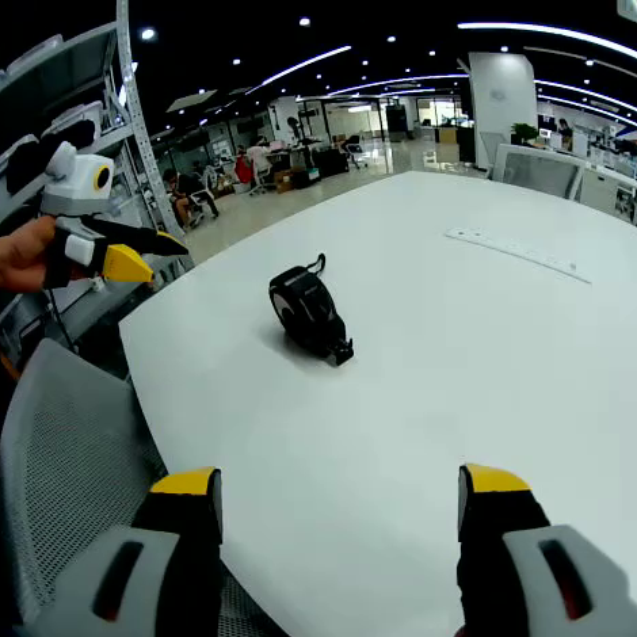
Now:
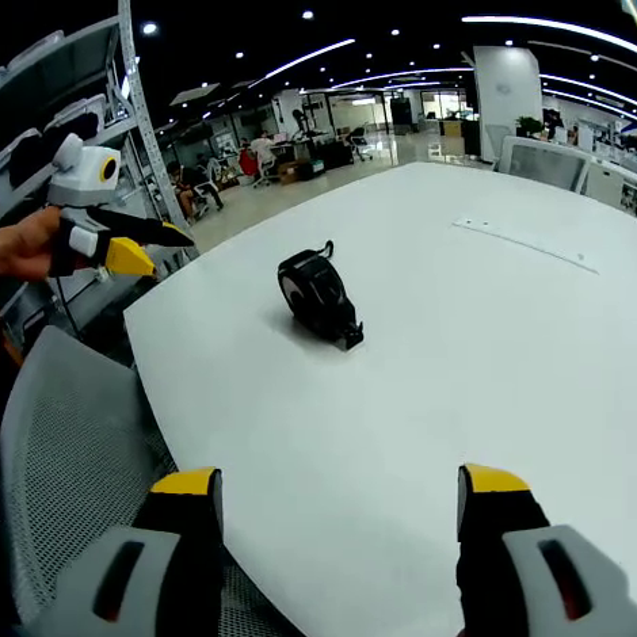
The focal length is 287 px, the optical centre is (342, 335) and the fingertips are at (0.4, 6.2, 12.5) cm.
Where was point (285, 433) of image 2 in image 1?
[278, 445]
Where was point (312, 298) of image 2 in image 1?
[302, 315]
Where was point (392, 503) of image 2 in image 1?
[387, 511]
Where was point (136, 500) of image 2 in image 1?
[133, 510]
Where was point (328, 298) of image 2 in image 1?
[318, 315]
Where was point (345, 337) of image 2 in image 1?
[335, 354]
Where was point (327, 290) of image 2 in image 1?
[317, 307]
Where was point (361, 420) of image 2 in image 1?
[353, 433]
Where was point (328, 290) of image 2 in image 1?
[318, 307]
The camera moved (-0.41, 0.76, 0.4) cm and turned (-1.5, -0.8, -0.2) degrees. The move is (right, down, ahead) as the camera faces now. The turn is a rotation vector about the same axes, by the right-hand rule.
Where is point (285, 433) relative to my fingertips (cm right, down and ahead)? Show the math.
Same point in image 1: (278, 445)
Lens distortion: small
Without the rotation = (278, 445) rotated by (1.5, 0.8, 0.2) degrees = (282, 436)
Parallax in x = 282 - 285 = -3 px, too small to triangulate
Estimated depth ≈ 23.8 cm
Right of the camera ≈ -5.0 cm
Down from the camera ≈ 8.5 cm
Offset = (right, down, depth) - fingertips = (-5.0, 8.5, 23.8) - (0.4, 6.2, 12.5) = (-5.4, 2.3, 11.3) cm
Between the fingers? no
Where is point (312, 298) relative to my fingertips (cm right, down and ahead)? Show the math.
Same point in image 1: (302, 315)
Lens distortion: small
Without the rotation = (302, 315) rotated by (1.5, 0.8, 0.2) degrees = (306, 307)
Parallax in y = 307 - 298 = 9 px, too small to triangulate
Estimated depth ≈ 28.9 cm
Right of the camera = (x - centre x) * depth / focal length = (312 - 342) * 28.9 / 287 = -3.0 cm
Down from the camera = (y - centre y) * depth / focal length = (298 - 335) * 28.9 / 287 = -3.7 cm
Offset = (right, down, depth) - fingertips = (-3.0, -3.7, 28.9) - (0.4, 6.2, 12.5) = (-3.4, -9.9, 16.4) cm
Between the fingers? no
